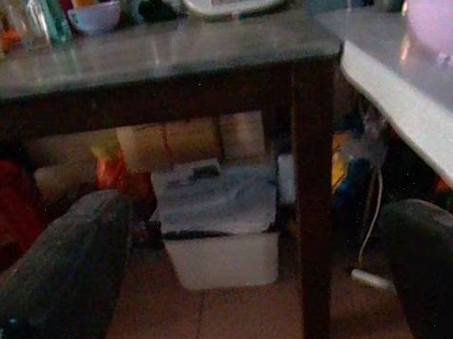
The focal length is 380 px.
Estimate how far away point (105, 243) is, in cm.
7.8
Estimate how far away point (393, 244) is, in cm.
9.5
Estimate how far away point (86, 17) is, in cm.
97.2
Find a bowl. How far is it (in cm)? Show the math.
Position in the image: (93, 20)
Edges: (73, 23), (119, 14)
Size in the image = sqrt((119 - 73)^2 + (23 - 14)^2) = 47 px
Actual size ≈ 12.3 cm
Distance from the camera = focal length * actual size / size in the image = 380 * 12.3 / 47 = 99.4 cm
